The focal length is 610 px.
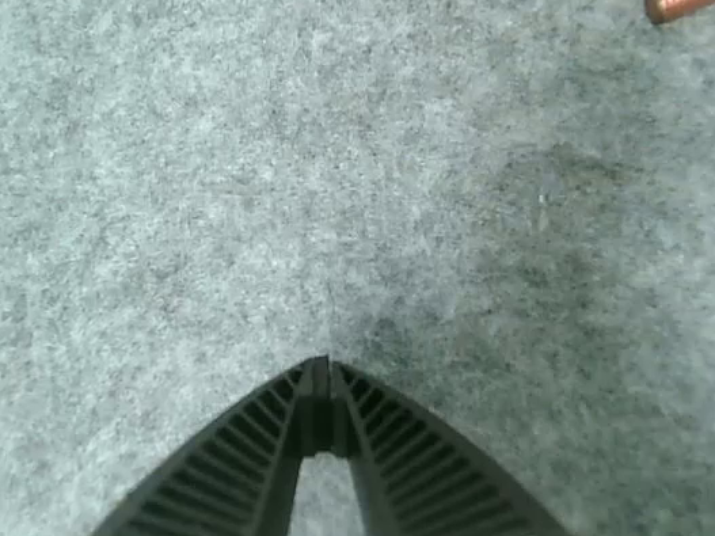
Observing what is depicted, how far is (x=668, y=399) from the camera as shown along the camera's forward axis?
13.9 cm

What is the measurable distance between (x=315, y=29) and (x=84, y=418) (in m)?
0.122

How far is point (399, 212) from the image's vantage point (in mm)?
158

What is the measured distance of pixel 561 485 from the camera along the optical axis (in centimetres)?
13.8

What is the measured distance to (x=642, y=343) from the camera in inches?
5.59

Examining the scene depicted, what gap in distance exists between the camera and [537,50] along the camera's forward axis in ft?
0.530

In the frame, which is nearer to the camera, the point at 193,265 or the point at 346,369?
the point at 346,369

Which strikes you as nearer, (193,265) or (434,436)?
(434,436)

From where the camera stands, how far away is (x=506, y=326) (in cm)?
14.8

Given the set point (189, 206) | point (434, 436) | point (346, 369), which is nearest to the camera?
point (434, 436)

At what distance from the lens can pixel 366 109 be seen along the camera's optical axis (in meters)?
0.166

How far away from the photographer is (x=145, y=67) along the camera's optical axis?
0.180m

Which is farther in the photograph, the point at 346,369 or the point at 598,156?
the point at 598,156

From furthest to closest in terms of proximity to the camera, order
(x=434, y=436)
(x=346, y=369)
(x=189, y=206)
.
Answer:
(x=189, y=206) → (x=346, y=369) → (x=434, y=436)

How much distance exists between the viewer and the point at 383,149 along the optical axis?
0.163m

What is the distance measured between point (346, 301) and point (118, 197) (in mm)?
72

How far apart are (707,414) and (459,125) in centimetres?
9.1

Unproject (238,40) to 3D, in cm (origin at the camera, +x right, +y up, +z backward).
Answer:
(-3.4, 6.5, -17.7)

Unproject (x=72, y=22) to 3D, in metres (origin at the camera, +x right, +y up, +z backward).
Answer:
(-0.086, 0.074, -0.187)

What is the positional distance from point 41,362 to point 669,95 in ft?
0.580

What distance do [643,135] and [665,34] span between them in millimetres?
28

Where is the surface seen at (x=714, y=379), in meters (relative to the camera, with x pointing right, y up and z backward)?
(0.081, -0.025, -0.138)

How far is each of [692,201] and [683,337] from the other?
3.3 centimetres
